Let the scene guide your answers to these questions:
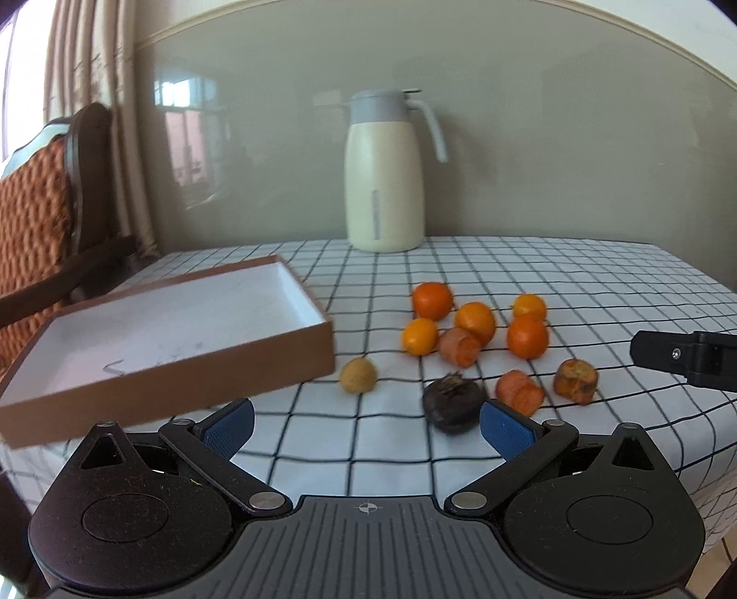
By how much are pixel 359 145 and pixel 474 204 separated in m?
0.269

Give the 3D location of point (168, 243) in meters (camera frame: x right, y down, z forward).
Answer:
(-0.471, -0.178, 0.703)

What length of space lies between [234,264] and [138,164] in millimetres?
492

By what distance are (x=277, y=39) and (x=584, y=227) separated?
756mm

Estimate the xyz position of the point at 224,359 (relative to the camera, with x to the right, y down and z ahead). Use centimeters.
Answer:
(-10.0, 2.8, 22.5)

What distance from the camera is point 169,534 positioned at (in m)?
0.045

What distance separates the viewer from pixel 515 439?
4.05 inches

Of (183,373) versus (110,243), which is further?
(110,243)

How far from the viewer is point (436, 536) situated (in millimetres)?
51

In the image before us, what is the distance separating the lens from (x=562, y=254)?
0.524m

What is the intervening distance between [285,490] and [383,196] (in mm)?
443

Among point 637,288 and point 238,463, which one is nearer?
point 238,463

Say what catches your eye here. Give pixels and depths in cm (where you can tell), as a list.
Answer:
- glossy grey-beige wall [530, 152]: 57.6 cm
- dark wooden chair [51, 198]

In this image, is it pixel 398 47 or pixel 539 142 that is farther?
pixel 539 142

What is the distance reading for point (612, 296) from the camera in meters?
0.368

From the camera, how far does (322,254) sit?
0.570m

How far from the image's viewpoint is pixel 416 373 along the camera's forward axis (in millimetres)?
266

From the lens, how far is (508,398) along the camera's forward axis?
20.6cm
